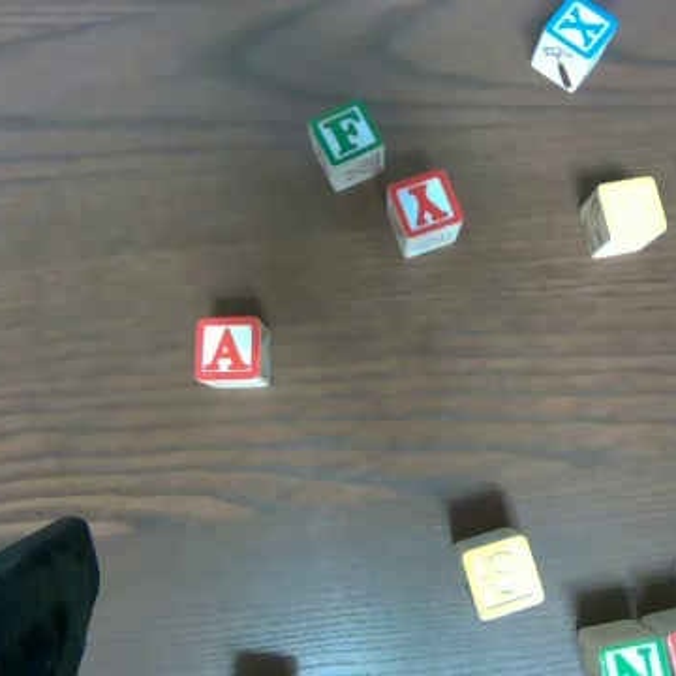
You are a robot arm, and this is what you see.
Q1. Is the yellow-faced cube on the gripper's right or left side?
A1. right

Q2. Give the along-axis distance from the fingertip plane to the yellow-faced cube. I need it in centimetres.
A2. 12.5 cm

